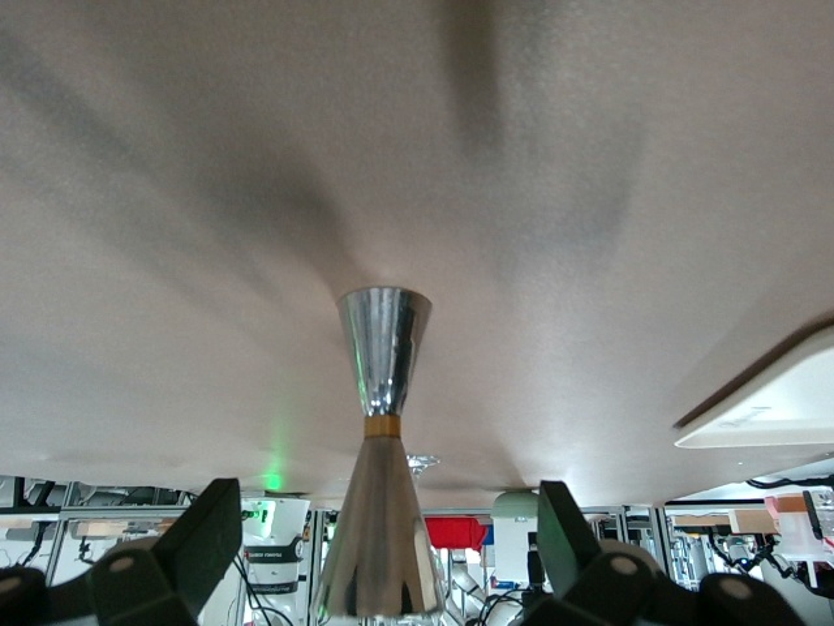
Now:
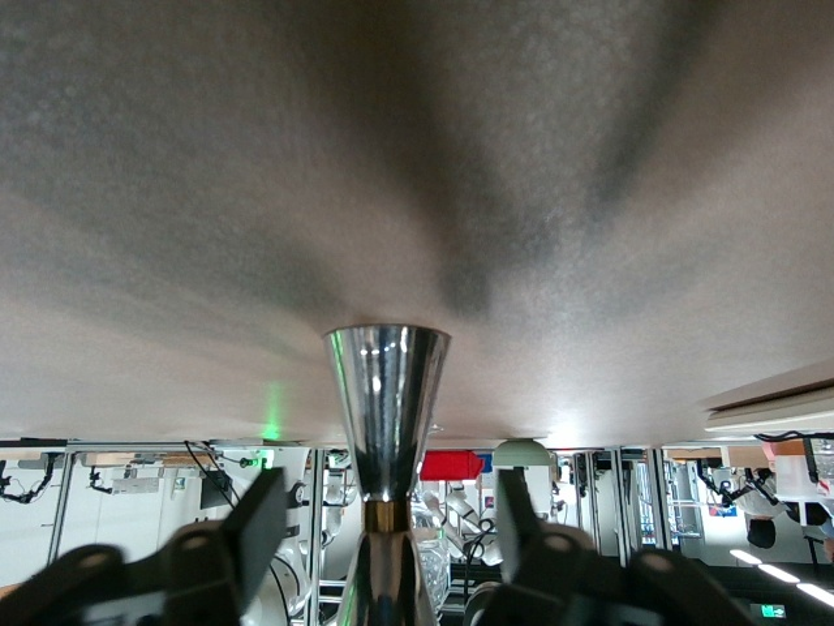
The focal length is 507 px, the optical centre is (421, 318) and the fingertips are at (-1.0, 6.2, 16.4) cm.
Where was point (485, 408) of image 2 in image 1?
[476, 422]
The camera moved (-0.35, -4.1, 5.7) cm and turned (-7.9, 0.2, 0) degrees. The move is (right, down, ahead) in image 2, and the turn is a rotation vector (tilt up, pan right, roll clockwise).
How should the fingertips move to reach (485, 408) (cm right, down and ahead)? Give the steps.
Match in image 1: (476, 422)
Lens distortion: small
Corrected for the turn = (476, 422) rotated by (7.9, -0.2, 0) degrees = (473, 351)
Shift in y = 351 - 408 = -57 px
Pixels from centre = 351 - 318 = 33 px
Depth = (focal length * move down - pixels from centre * move ahead) / shift = (507 * (-4.1) - 33 * 5.7) / (-57) = (-2078.7 - 188.1) / (-57) = -2266.8 / (-57) = 39.8 cm
Right of the camera = (x - centre x) * depth / focal length = (485 - 421) * 39.8 / 507 = 5.0 cm
Down from the camera = (y - centre y) * depth / focal length = (408 - 318) * 39.8 / 507 = 7.1 cm
Offset = (right, down, depth) - fingertips = (5.0, 7.1, 39.8) - (-1.0, 6.2, 16.4) = (6.0, 0.9, 23.4) cm
Is that point where the fingertips would close? no
